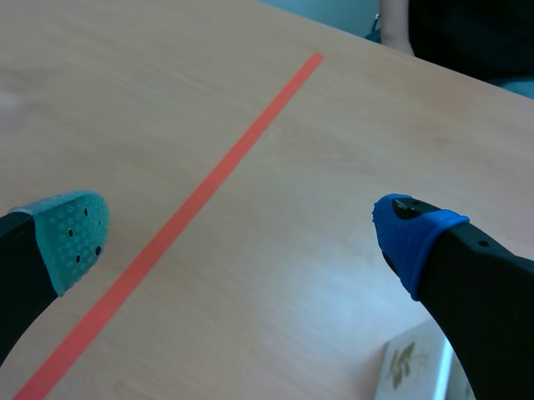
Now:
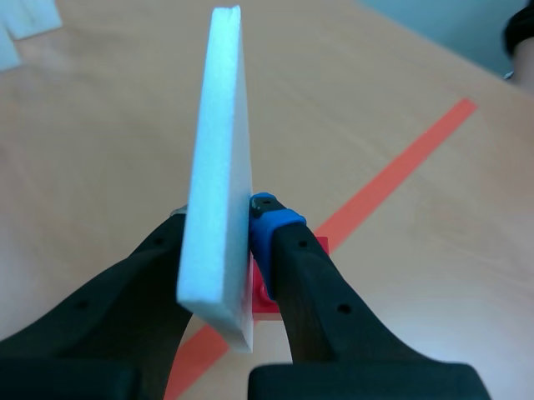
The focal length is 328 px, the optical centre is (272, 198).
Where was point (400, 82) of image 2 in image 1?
[271, 51]
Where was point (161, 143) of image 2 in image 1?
[107, 136]
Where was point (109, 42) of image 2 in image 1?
[44, 72]
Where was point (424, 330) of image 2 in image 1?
[293, 203]
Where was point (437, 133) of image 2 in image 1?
[299, 83]
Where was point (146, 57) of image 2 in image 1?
[76, 77]
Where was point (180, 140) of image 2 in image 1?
[119, 131]
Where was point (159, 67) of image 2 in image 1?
[89, 83]
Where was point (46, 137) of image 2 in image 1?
[26, 151]
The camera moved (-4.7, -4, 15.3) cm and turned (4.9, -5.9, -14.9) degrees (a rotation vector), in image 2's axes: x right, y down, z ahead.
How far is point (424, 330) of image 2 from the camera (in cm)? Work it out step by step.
Match in image 1: (293, 203)
Lens distortion: small
Without the rotation = (293, 203) rotated by (-4.9, 5.9, 14.9) degrees = (321, 241)
Disparity in x = 321 - 424 = -103 px
Pixels from centre = 321 - 272 = 49 px
Depth = (focal length × move right - pixels from centre × move ahead) / disparity = (328 × (-4.7) - 49 × 15.3) / (-103) = (-1541.6 - 749.7) / (-103) = -2291.3 / (-103) = 22.2 cm
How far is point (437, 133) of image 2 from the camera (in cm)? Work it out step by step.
Match in image 1: (299, 83)
Lens distortion: small
Without the rotation = (299, 83) rotated by (-4.9, 5.9, 14.9) degrees = (357, 127)
Disparity in x = 357 - 437 = -80 px
Pixels from centre = 357 - 272 = 85 px
Depth = (focal length × move right - pixels from centre × move ahead) / disparity = (328 × (-4.7) - 85 × 15.3) / (-80) = (-1541.6 - 1300.5) / (-80) = -2842.1 / (-80) = 35.5 cm
